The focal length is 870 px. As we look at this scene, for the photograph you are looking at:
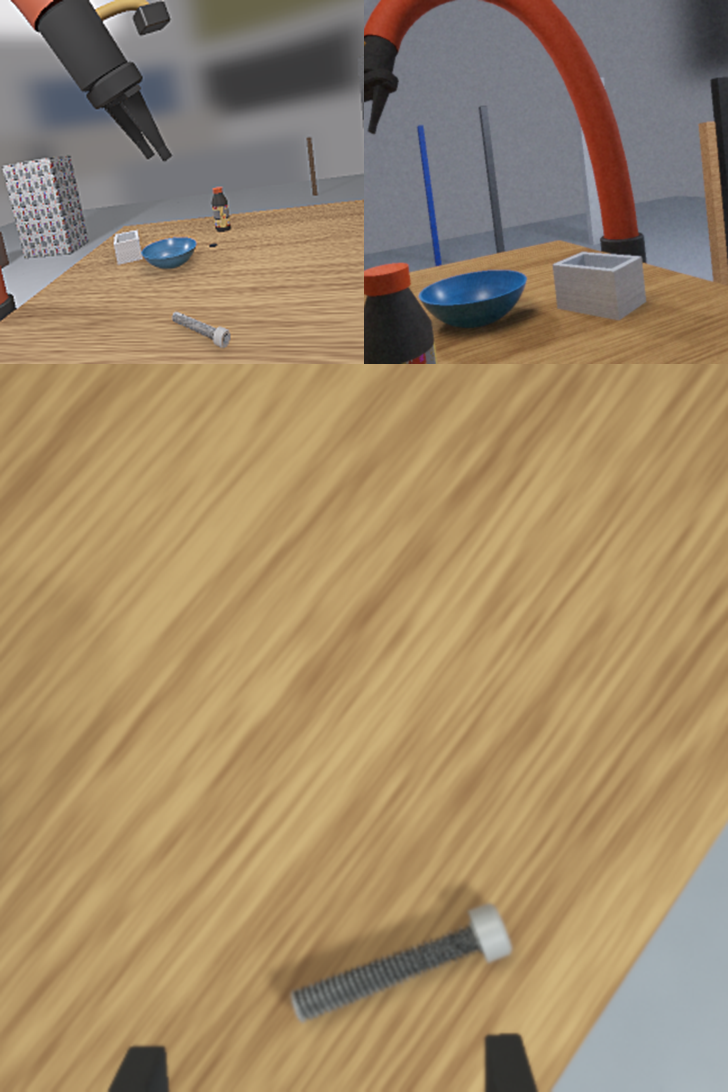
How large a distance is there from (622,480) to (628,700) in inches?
4.93

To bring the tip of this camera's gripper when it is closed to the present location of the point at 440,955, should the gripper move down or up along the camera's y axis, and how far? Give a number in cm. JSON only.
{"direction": "down", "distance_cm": 4.5}

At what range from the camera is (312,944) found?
421mm

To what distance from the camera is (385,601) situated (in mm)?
464

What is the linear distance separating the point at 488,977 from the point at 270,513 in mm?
272

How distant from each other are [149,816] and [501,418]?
0.289 metres

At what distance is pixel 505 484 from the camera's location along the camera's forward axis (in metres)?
0.475

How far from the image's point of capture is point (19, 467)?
510mm

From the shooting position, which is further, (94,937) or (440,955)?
(94,937)

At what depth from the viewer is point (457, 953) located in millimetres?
396

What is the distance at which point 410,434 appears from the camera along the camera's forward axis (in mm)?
489

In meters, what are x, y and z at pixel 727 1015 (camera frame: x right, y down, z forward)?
(0.413, 0.327, 0.974)

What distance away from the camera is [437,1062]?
1.315 ft

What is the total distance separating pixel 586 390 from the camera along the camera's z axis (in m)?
0.485

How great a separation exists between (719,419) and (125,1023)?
0.440m

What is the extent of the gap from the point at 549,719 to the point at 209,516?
21.8cm

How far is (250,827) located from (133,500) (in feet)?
0.654

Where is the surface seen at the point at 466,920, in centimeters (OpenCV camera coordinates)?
(5.0, 9.2, 41.6)

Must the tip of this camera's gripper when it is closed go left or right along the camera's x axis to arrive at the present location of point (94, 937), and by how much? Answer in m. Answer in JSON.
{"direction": "left", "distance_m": 0.125}

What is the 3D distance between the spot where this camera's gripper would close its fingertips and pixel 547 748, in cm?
30.7

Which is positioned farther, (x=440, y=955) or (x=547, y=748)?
(x=547, y=748)

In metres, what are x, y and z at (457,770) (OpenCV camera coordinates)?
(0.047, 0.021, 0.436)

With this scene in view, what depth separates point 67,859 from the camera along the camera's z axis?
445 millimetres
